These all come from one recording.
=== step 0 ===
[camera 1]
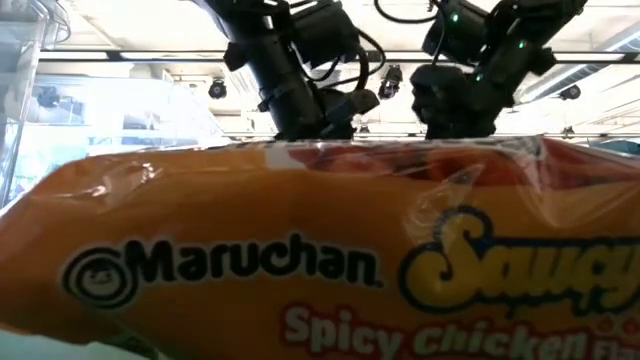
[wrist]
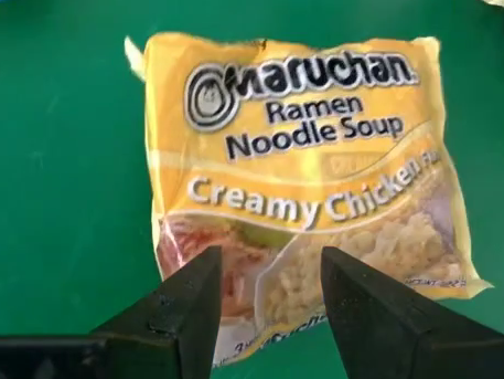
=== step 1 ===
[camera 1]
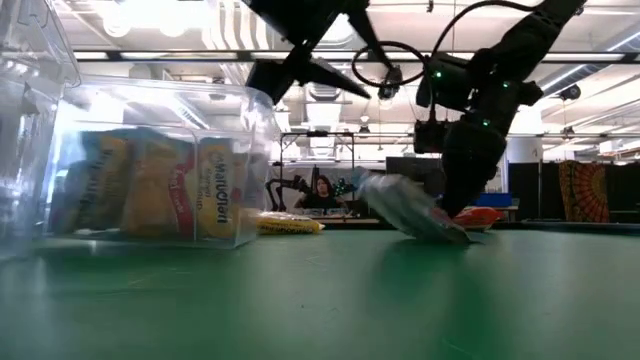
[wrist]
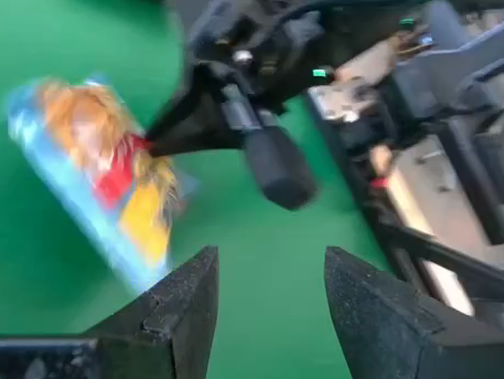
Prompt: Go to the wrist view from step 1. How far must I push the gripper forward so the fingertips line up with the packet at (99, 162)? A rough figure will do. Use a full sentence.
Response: The axial distance from the jaws to the packet at (99, 162) is 11 centimeters.

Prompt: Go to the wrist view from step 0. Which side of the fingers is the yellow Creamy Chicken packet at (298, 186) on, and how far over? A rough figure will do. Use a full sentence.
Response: Compared with the fingertips, the yellow Creamy Chicken packet at (298, 186) sits off to the side by 1 centimeter right.

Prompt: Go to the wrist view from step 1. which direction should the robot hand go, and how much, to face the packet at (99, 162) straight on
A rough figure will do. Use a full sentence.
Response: Aiming the tool tip at the packet at (99, 162) without moving forward requires 9 centimeters left and 0 centimeters up.

